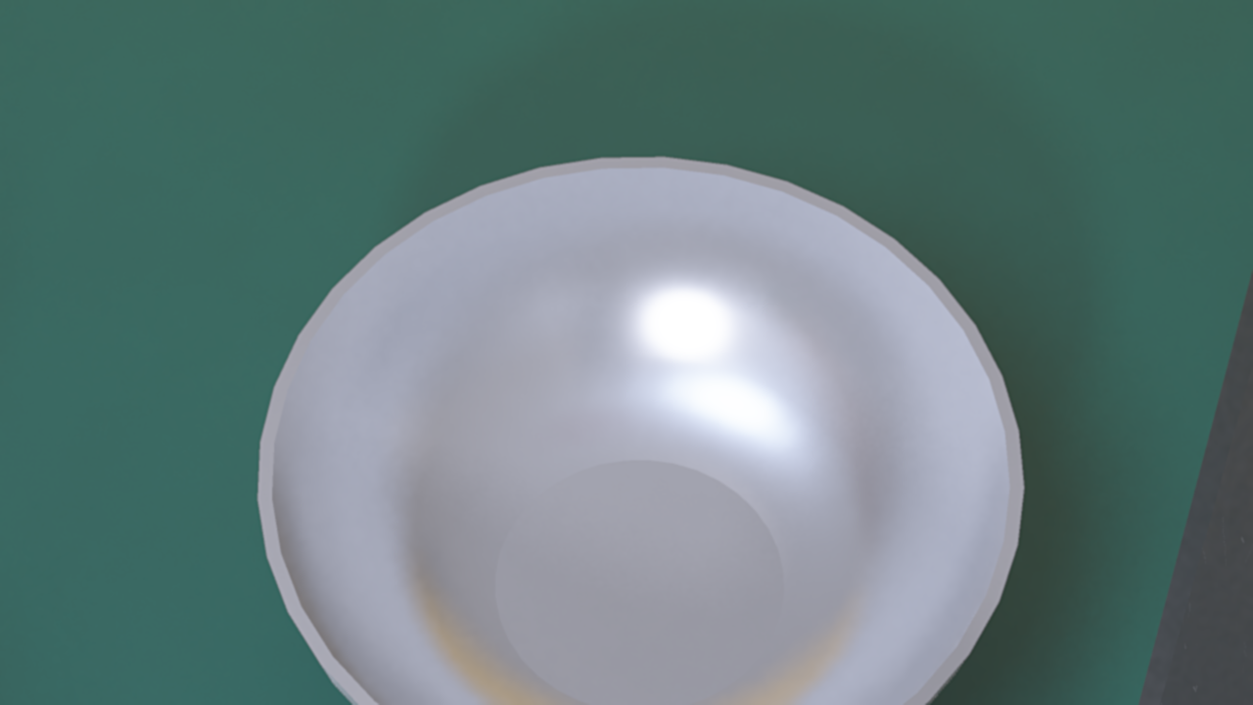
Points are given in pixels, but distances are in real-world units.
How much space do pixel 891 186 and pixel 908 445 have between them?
0.093 metres

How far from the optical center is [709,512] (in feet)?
2.678

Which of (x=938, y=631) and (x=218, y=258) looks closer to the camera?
(x=938, y=631)

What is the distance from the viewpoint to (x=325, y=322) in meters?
0.784

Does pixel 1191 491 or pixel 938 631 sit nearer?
pixel 938 631

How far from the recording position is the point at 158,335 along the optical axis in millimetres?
848

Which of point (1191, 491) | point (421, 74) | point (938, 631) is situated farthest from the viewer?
point (421, 74)

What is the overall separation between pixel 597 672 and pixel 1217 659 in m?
0.414

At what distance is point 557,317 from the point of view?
825mm

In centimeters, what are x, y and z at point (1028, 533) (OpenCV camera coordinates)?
(9.3, 4.2, 81.8)

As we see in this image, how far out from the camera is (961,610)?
2.507 feet

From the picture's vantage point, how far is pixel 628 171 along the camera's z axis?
2.648 feet

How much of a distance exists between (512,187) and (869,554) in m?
0.116

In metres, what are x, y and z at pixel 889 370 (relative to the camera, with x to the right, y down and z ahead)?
(0.060, 0.004, 0.807)

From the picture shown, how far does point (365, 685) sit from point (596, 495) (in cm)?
8.6

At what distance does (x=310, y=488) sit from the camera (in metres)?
0.783

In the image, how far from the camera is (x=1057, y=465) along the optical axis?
0.828 m
